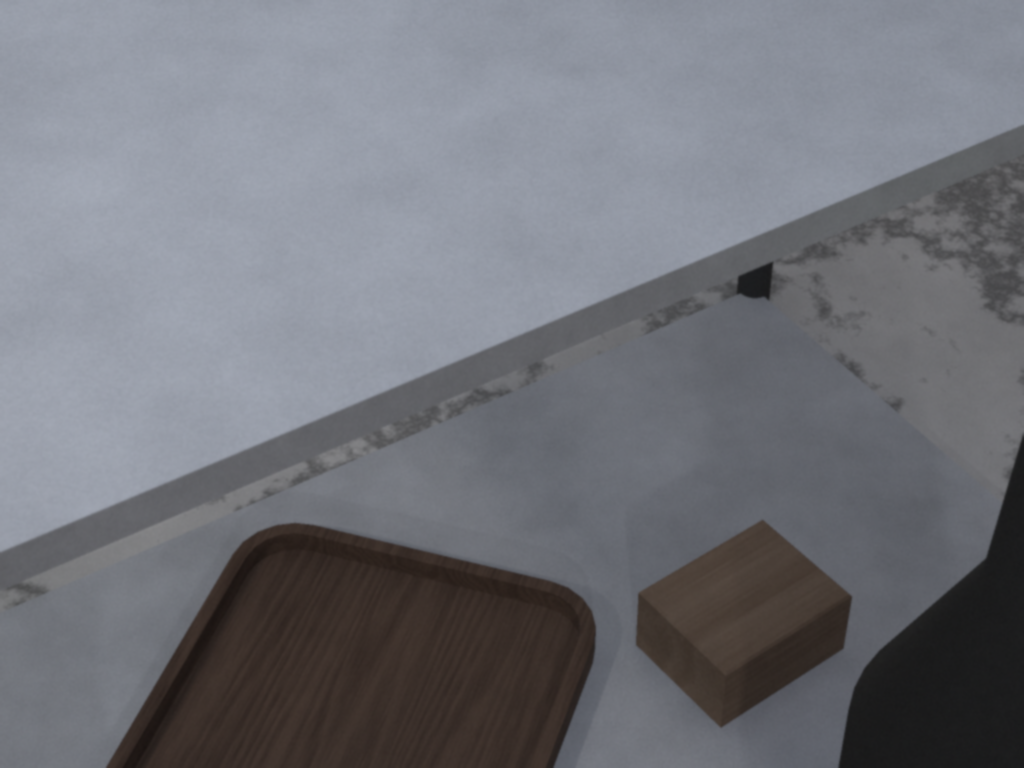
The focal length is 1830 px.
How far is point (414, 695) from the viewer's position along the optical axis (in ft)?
2.116

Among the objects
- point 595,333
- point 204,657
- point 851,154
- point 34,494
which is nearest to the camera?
point 34,494

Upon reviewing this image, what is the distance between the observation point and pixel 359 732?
633 millimetres

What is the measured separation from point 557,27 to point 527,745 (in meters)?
0.307

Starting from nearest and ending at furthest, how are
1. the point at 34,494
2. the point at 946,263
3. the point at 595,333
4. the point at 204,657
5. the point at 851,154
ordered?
the point at 34,494
the point at 595,333
the point at 851,154
the point at 204,657
the point at 946,263

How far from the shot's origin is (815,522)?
0.708 meters

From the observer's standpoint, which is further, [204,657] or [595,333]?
[204,657]

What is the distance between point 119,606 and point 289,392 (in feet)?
1.297

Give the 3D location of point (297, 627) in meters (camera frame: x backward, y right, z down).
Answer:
(-0.669, -0.078, 0.089)

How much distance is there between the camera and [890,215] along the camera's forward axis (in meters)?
0.866

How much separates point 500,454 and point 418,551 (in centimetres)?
7.1

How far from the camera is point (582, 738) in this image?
0.634m

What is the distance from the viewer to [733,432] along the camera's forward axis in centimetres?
74.6

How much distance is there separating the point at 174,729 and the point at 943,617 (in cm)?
32.9

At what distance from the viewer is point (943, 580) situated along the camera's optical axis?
2.249ft

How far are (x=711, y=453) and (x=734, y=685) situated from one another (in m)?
0.136

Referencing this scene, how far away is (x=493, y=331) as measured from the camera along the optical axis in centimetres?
32.1

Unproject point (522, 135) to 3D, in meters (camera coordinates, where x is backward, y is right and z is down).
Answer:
(-0.366, 0.002, -0.050)

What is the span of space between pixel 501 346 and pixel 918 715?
0.138 meters

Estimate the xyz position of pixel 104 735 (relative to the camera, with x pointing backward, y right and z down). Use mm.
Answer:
(-638, -142, 122)

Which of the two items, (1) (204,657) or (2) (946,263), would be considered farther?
(2) (946,263)

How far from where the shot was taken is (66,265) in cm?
33.7

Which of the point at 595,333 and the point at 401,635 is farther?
the point at 401,635
